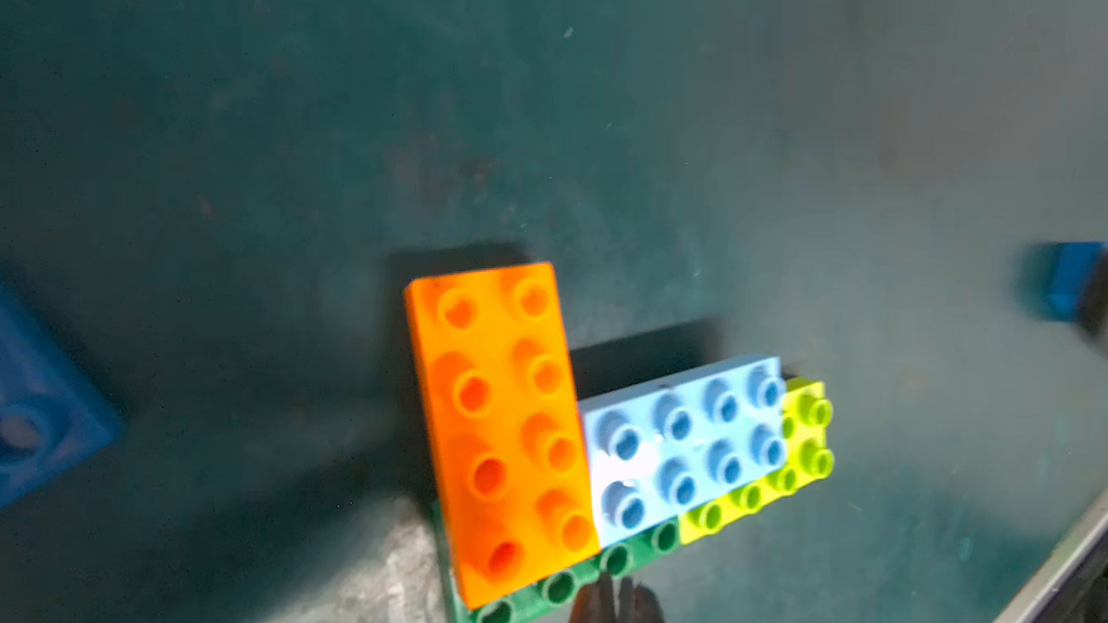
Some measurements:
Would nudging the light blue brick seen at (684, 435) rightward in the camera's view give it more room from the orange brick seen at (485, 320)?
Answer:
yes
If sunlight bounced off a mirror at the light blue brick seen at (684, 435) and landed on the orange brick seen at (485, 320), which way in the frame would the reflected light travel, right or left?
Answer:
left
